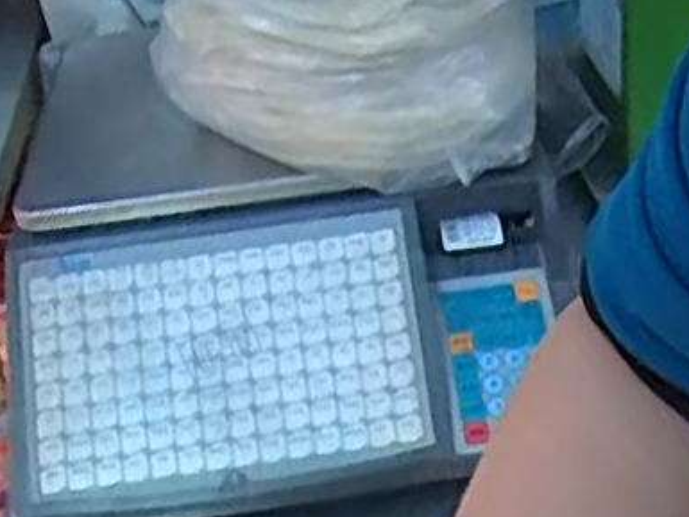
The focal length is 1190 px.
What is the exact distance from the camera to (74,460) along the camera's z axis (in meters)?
0.71

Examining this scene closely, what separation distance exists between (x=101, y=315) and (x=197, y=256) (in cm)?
6.8

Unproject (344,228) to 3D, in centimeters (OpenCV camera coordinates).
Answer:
(0.0, -1.9, 74.6)

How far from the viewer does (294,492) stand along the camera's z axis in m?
0.71

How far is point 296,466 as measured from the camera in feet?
2.33

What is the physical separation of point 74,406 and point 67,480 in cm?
4.3

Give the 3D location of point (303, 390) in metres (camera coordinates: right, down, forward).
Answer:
(-0.024, 0.079, 0.717)

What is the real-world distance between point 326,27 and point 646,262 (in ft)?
1.21

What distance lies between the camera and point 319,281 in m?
0.74

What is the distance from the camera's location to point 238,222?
2.449 ft

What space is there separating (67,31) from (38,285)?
505mm

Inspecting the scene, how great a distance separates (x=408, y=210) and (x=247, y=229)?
102mm

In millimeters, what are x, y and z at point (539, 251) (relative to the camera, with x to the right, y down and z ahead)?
(126, -5, 767)

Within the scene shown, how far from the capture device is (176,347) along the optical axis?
72.4 centimetres

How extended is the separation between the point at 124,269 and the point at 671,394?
0.43m

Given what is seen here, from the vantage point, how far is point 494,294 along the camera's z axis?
2.488 feet

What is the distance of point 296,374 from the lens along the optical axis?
2.367 feet

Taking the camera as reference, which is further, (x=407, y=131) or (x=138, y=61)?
(x=138, y=61)

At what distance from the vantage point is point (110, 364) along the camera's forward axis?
28.49 inches

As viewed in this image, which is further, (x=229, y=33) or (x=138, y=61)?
(x=138, y=61)

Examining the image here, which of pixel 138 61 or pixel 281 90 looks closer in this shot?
pixel 281 90
